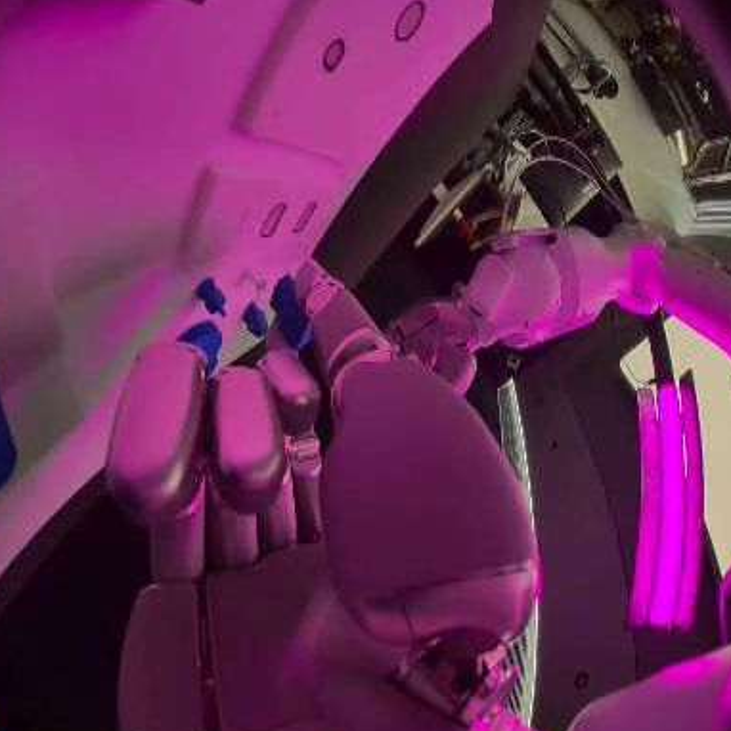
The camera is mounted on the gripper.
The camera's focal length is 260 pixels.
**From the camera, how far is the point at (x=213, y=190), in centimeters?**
It's 8.9 cm away.

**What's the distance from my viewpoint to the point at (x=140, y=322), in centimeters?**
10.1 cm from the camera.

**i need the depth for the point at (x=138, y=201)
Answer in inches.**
2.5 in, roughly.

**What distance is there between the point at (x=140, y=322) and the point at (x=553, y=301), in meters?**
The distance is about 0.350 m.

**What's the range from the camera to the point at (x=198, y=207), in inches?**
The depth is 3.5 in.

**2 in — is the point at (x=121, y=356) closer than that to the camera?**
no

